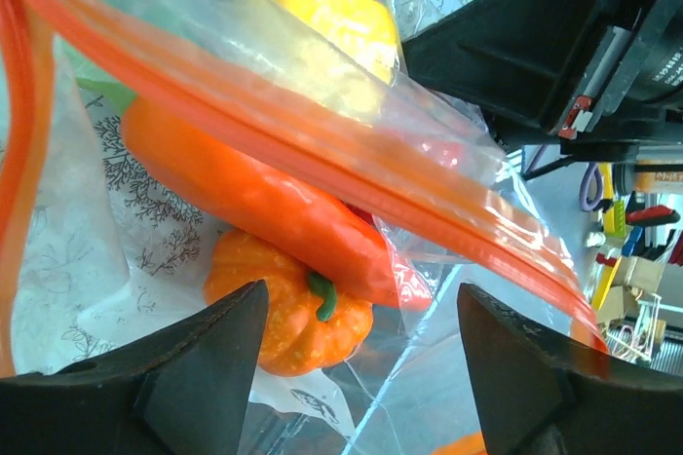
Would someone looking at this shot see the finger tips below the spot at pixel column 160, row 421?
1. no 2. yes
1. no
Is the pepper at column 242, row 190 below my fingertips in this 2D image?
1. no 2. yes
1. no
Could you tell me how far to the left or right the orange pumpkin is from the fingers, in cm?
Left by 1.8 cm.
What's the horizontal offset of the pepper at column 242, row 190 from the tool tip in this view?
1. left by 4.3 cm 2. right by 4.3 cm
1. left by 4.3 cm
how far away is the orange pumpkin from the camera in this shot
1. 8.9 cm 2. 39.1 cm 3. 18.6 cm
3. 18.6 cm
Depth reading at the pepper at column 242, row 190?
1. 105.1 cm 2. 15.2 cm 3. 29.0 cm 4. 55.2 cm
2. 15.2 cm
